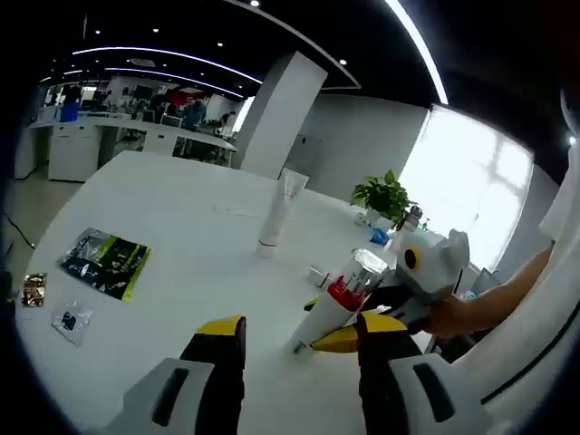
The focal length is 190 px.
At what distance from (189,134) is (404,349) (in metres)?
2.802

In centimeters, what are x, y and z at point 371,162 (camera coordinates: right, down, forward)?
(107.3, -98.9, 257.8)

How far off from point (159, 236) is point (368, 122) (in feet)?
10.485

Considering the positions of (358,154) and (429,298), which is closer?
(429,298)

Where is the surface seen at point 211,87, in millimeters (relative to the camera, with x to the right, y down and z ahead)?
(-2816, -4597, 4457)

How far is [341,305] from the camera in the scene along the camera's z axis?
16.4 cm

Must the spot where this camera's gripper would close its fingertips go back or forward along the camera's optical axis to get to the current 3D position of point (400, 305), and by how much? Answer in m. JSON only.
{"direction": "forward", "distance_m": 0.052}

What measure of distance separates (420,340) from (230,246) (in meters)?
0.480

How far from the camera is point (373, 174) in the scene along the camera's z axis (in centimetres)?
254.4

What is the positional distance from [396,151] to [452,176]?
0.880 meters

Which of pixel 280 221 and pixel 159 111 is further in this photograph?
pixel 159 111

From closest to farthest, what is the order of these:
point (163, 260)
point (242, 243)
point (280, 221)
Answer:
point (163, 260), point (280, 221), point (242, 243)

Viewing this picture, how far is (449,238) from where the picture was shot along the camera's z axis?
0.156 metres

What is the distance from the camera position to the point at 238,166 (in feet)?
8.696

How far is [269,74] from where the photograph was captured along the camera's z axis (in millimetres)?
2328

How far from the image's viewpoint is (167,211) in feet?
1.218

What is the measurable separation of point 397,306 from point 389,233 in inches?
37.45

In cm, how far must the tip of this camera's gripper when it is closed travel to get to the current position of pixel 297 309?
19.3

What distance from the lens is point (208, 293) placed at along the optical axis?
248 mm

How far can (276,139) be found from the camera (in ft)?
8.716

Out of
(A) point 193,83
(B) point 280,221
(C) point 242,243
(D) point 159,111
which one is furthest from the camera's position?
(A) point 193,83

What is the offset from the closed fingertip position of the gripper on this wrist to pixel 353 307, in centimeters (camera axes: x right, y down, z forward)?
(5.4, 2.2, 3.9)

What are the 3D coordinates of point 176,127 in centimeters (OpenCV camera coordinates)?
(-208.5, -174.1, 243.2)

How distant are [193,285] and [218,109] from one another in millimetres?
6709

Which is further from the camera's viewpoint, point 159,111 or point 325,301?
point 159,111

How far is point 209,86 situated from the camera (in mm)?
4380

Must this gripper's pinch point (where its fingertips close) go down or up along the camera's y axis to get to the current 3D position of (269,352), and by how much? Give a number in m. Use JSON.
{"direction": "down", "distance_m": 0.105}
